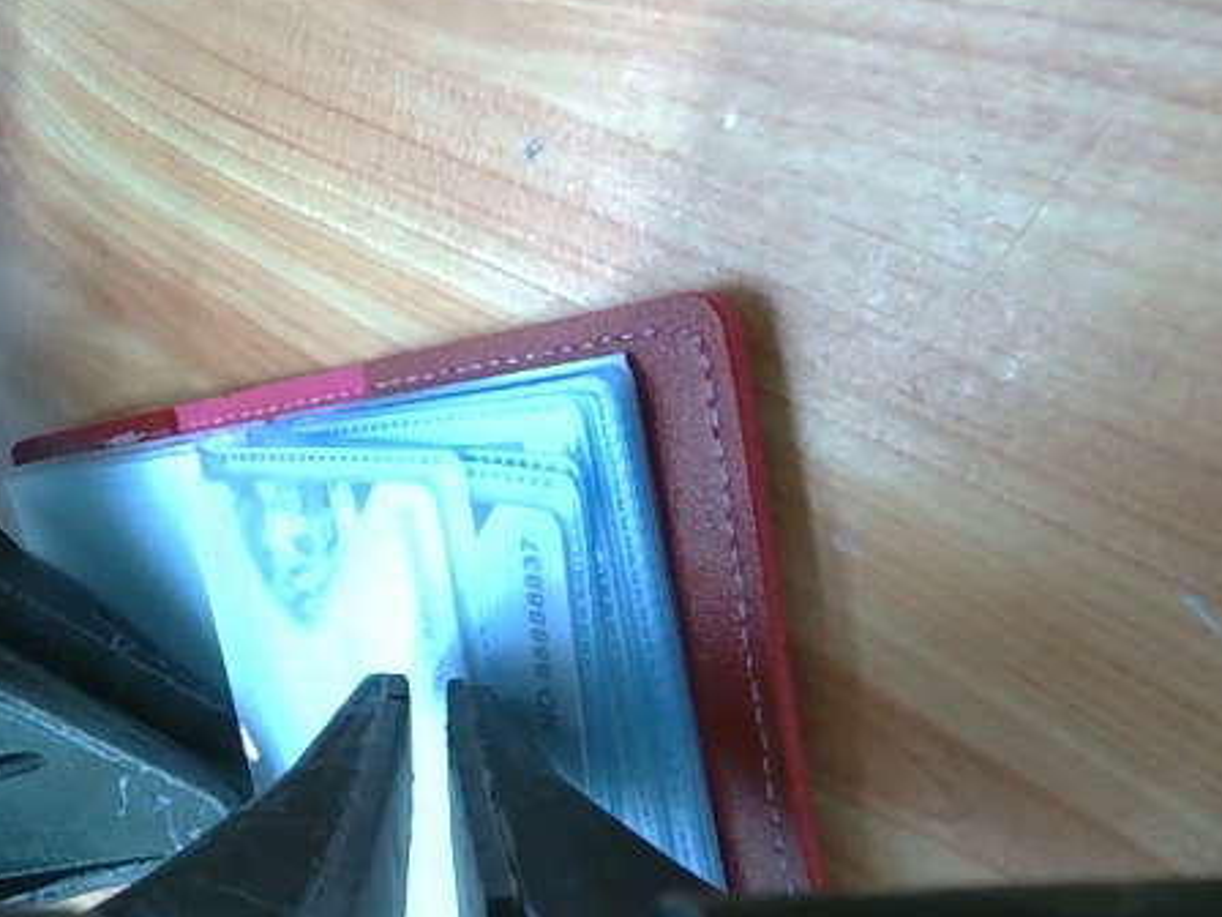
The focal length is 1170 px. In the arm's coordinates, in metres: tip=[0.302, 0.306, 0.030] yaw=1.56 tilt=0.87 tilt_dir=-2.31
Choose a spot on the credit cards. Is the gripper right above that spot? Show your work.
Credit cards: pixel (544, 623)
Going straight down, the gripper lands at: (452, 682)
Offset right in the image ≈ 0.014 m
Offset up in the image ≈ 0.012 m
Image right, in the arm's axes = (cos(yaw), sin(yaw)) = (cos(1.56), sin(1.56)) = (0.011, 1.000)
Image up, in the arm's axes = (-sin(yaw), cos(yaw)) = (-1.000, 0.011)
Move = offset right × image right + offset up × image up = 0.014 × (0.011, 1.000) + 0.012 × (-1.000, 0.011) = (-0.012, 0.014) m
Goal = tip + move = (0.302, 0.306) + (-0.012, 0.014) = (0.290, 0.320) m
Length of the move = √((-0.012)² + 0.014²) = 0.018 m
Lined up (within 0.02 m)? 0.018 < 0.02, so yes
